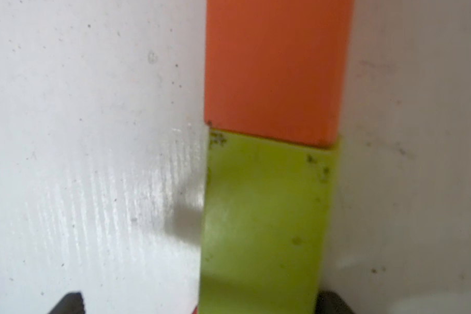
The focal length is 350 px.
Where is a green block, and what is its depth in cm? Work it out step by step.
Location: (266, 243)
Edge pixels: (201, 251), (320, 265)
Span in the image = √((320 − 201)² + (265 − 251)²) = 120 px
Physical span ≈ 2.9 cm
Distance = focal length × physical span / span in the image = 350 × 2.9 / 120 = 8.5 cm
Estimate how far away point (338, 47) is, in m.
0.07
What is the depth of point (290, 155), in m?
0.08
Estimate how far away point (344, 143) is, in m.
0.09
